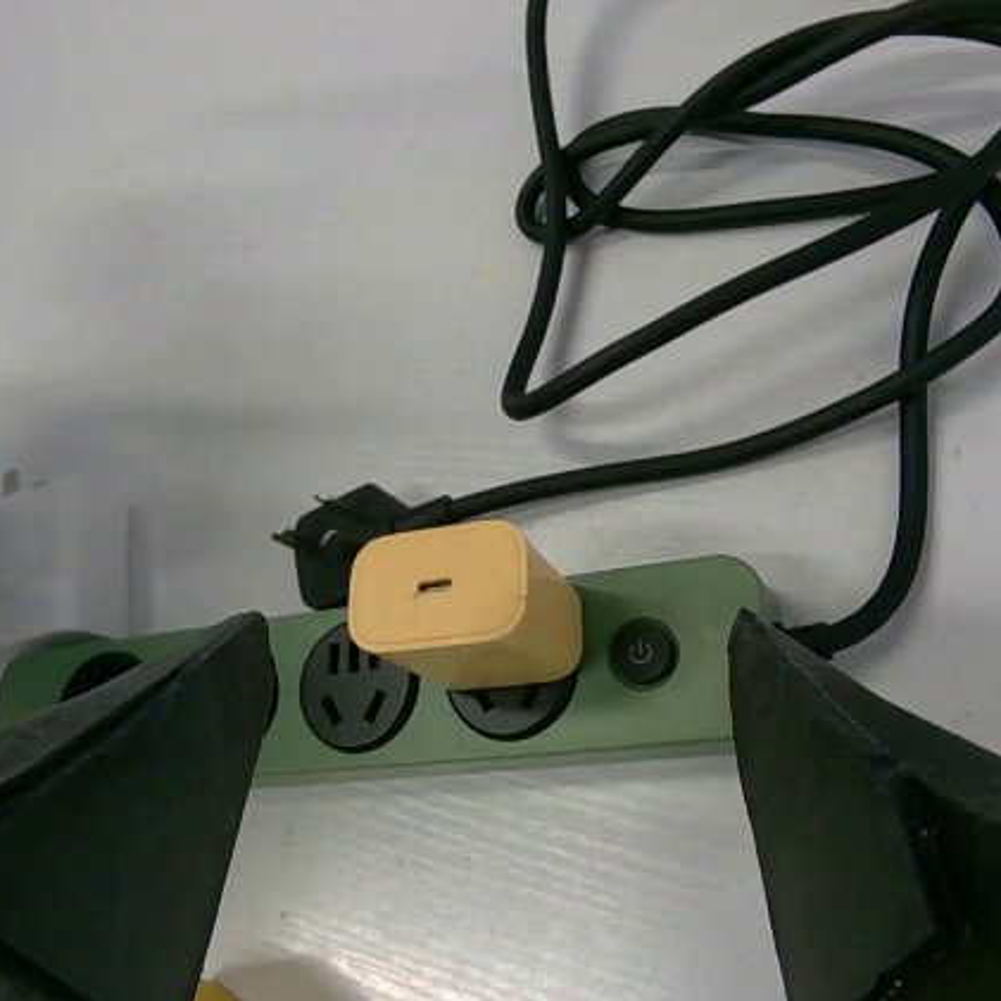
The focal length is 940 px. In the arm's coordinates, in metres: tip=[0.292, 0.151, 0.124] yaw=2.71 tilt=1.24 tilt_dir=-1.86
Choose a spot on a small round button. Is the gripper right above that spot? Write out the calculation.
Small round button: at (643, 650)
Going straight down, the gripper lands at: (649, 713)
Error right in the picture ≈ -0.001 m
Error up in the picture ≈ 0.015 m
Picture right, in the arm's axes = (cos(yaw), sin(yaw)) = (cos(2.71), sin(2.71)) = (-0.908, 0.418)
Picture up, in the arm's axes = (-sin(yaw), cos(yaw)) = (-0.418, -0.908)
Move = error right · picture right + error up · picture up = -0.001 · (-0.908, 0.418) + 0.015 · (-0.418, -0.908) = (-0.005, -0.014) m
New position = tip + move = (0.292, 0.151) + (-0.005, -0.014) = (0.287, 0.137) m
Length of the move = √((-0.005)² + (-0.014)²) = 0.015 m
Lined up (within 0.02 m)? 0.015 < 0.02, so yes
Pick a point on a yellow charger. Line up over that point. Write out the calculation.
Yellow charger: at (464, 602)
Going straight down, the gripper lands at: (649, 713)
Error right in the picture ≈ -0.027 m
Error up in the picture ≈ 0.018 m
Picture right, in the arm's axes = (cos(yaw), sin(yaw)) = (cos(2.71), sin(2.71)) = (-0.908, 0.418)
Picture up, in the arm's axes = (-sin(yaw), cos(yaw)) = (-0.418, -0.908)
Move = error right · picture right + error up · picture up = -0.027 · (-0.908, 0.418) + 0.018 · (-0.418, -0.908) = (0.017, -0.028) m
New position = tip + move = (0.292, 0.151) + (0.017, -0.028) = (0.309, 0.123) m
Length of the move = √(0.017² + (-0.028)²) = 0.033 m
Lined up before moving (within 0.02 m)? 0.033 ≥ 0.02, so no
